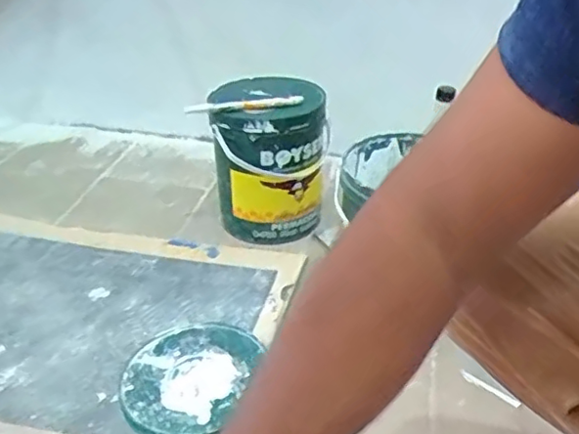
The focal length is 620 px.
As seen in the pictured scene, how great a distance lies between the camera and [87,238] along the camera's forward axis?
966 millimetres

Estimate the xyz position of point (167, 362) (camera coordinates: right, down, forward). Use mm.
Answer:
(-145, 173, 746)

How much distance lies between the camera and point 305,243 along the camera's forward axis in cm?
96.7

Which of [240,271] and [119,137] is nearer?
[240,271]

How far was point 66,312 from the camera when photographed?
0.836 metres

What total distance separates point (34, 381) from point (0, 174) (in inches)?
22.55

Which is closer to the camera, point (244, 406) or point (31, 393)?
point (244, 406)

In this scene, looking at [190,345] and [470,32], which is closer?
[190,345]

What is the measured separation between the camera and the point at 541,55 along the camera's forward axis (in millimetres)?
249

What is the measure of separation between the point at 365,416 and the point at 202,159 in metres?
0.912

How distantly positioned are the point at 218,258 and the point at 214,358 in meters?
0.216

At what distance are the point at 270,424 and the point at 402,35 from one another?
874mm

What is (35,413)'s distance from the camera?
27.35 inches

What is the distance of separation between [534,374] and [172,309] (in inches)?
21.90

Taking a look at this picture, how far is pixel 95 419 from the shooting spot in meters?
0.686

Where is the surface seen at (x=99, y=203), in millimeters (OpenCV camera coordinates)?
(-315, -22, 1048)

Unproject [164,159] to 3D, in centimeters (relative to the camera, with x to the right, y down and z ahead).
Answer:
(-24.0, -11.1, 121.2)

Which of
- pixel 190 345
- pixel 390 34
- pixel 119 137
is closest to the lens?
pixel 190 345

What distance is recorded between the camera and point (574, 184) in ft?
0.956

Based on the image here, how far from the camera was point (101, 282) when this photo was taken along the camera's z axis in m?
0.885

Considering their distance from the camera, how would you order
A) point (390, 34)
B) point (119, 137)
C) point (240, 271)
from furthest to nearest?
point (119, 137) → point (390, 34) → point (240, 271)

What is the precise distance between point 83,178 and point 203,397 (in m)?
0.642

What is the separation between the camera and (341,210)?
2.538 ft
